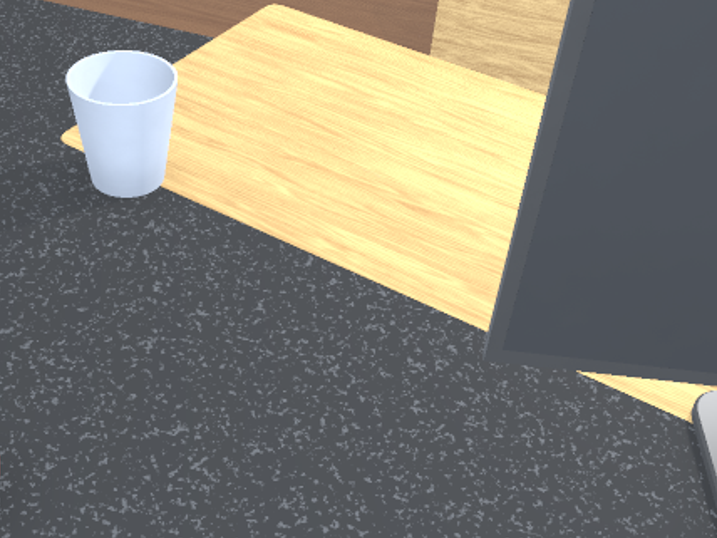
What's the camera depth reading for point 175,158?
a: 162.6 cm b: 88.4 cm
Answer:
b
What's the distance from my viewpoint to the cup at 124,129?
a: 789.0 cm b: 168.4 cm c: 364.5 cm d: 77.8 cm
Answer:
d
Which one is less deep in the scene, point 570,315 or point 709,466?
a: point 709,466 b: point 570,315
Answer:
b
Using depth, how far is point 320,324 from point 66,106?
a: 77.2 cm b: 37.3 cm
Answer:
b
